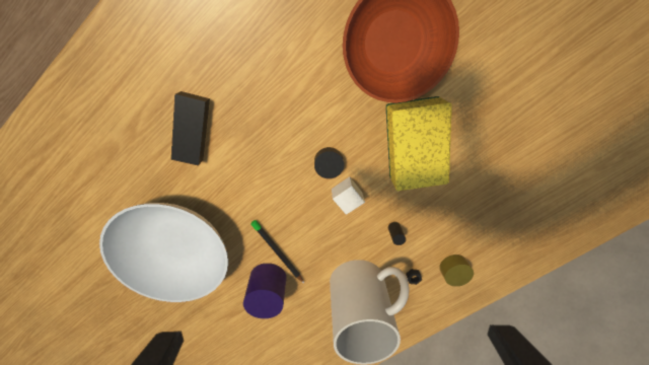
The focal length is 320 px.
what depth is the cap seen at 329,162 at That's 358 mm.
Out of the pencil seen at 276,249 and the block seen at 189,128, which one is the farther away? I think the pencil.
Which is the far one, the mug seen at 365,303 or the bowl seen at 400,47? The mug sits farther back.
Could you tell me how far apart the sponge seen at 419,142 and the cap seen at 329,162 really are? About 99 mm.
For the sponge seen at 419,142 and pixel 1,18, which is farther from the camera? Pixel 1,18 is further.
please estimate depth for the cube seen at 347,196 It's about 363 mm away.
